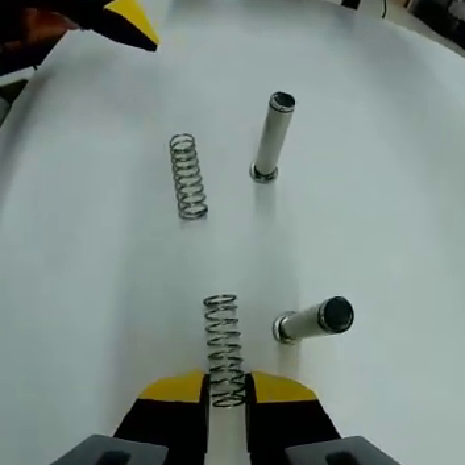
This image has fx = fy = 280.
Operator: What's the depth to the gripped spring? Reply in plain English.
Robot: 12.9 cm.
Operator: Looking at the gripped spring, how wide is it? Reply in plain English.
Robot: Approximately 1.5 cm.
